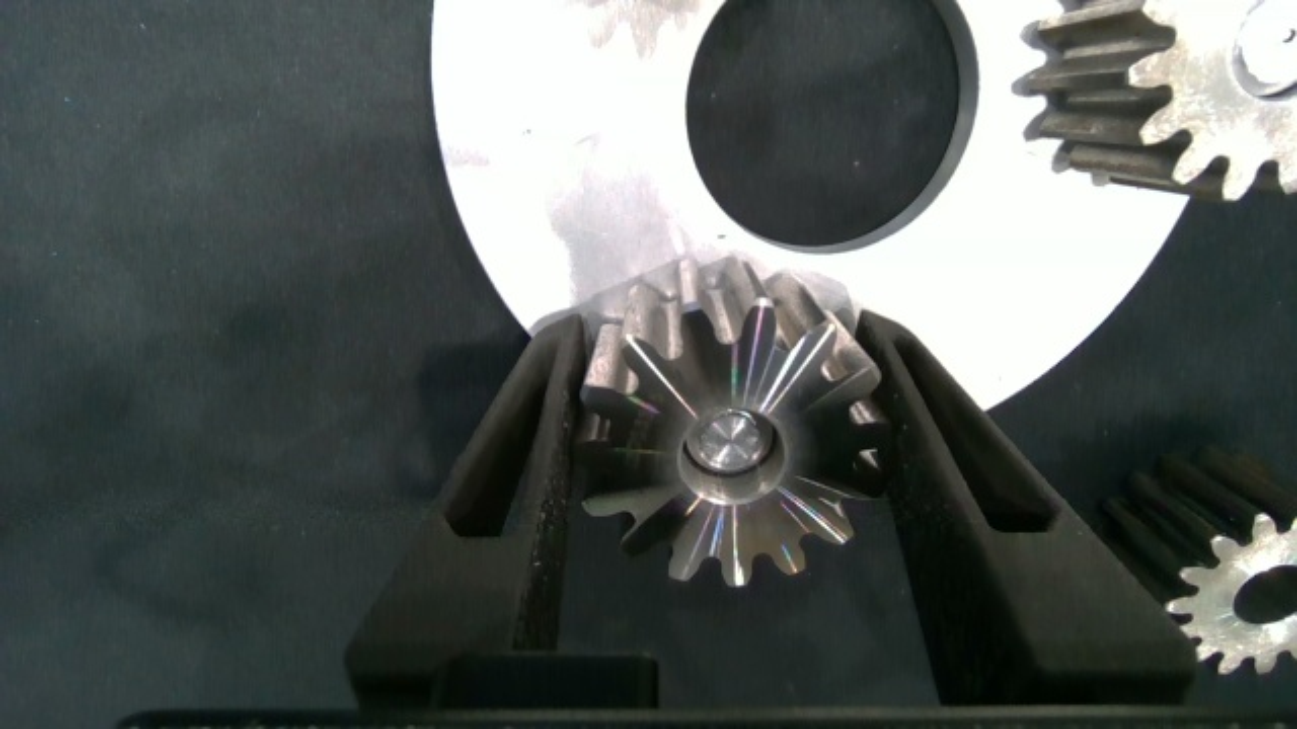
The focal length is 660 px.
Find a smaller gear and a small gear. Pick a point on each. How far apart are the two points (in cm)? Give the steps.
Smaller gear: at (1204, 547), depth ≈ 13.0 cm
Small gear: at (736, 434), depth ≈ 10.7 cm
Gap across the image ≈ 10.0 cm
Depth gap = 13.0 − 10.7 = 2.3 cm
Straight-line distance = √(gap across the image² + depth gap²) = √(10.0² + 2.3²) = 10.3 cm
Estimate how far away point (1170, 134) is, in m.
0.09
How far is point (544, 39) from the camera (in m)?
0.11
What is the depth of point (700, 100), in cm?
11.7
